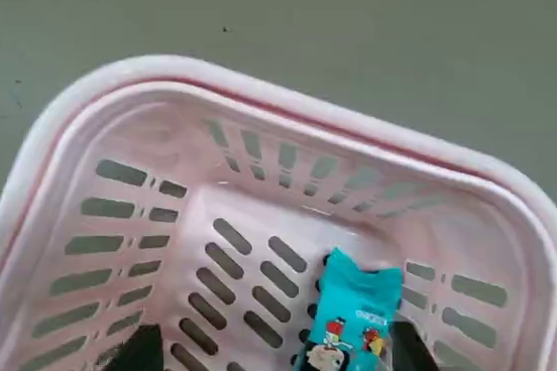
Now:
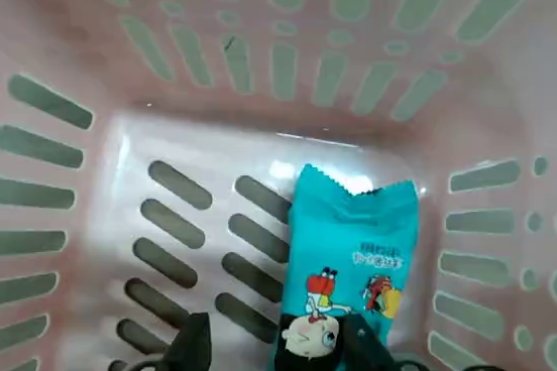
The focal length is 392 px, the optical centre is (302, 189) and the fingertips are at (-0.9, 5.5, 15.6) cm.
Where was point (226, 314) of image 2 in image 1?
[250, 325]
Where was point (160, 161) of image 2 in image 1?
[222, 219]
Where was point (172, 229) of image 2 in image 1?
[223, 264]
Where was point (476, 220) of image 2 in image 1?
[412, 295]
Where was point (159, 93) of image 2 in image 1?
[228, 176]
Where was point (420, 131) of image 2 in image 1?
[390, 229]
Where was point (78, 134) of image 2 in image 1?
[178, 202]
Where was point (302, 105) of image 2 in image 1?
[318, 201]
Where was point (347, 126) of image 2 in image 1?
[345, 215]
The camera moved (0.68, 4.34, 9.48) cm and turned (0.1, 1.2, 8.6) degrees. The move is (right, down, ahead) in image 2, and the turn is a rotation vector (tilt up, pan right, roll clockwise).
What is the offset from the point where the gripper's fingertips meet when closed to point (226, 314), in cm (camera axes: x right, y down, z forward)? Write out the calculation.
In image 1: (250, 325)
Lens distortion: small
Without the rotation = (250, 325) rotated by (-0.1, -1.2, -8.6) degrees = (263, 333)
Parallax in x = 263 - 226 = 37 px
Pixels from centre = 263 - 302 = -39 px
Depth = (focal length × move right - pixels from centre × move ahead) / parallax = (392 × 0.68 - (-39) × 9.48) / 37 = (266.56 - (-369.72)) / 37 = 636.28 / 37 = 17.2 cm
Right of the camera = (x - centre x) × depth / focal length = (226 - 302) × 17.2 / 392 = -3.3 cm
Down from the camera = (y - centre y) × depth / focal length = (314 - 189) × 17.2 / 392 = 5.5 cm
From the fingertips = (right, down, depth) - fingertips = (-3.3, 5.5, 17.2) - (-0.9, 5.5, 15.6) = (-2.4, 0.0, 1.6) cm
Would closing now pinch that exact spot? no
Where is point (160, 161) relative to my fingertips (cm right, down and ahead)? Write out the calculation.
In image 1: (222, 219)
Lens distortion: small
Without the rotation = (222, 219) rotated by (-0.1, -1.2, -8.6) degrees = (219, 232)
Parallax in y = 232 - 161 = 71 px
Pixels from centre = 232 - 189 = 43 px
Depth = (focal length × move down - pixels from centre × move ahead) / parallax = (392 × 4.34 - 43 × 9.48) / 71 = (1701.28 - 407.64) / 71 = 1293.64 / 71 = 18.2 cm
Right of the camera = (x - centre x) × depth / focal length = (160 - 302) × 18.2 / 392 = -6.6 cm
Down from the camera = (y - centre y) × depth / focal length = (161 - 189) × 18.2 / 392 = -1.3 cm
From the fingertips = (right, down, depth) - fingertips = (-6.6, -1.3, 18.2) - (-0.9, 5.5, 15.6) = (-5.7, -6.8, 2.6) cm
Would closing now pinch that exact spot? no
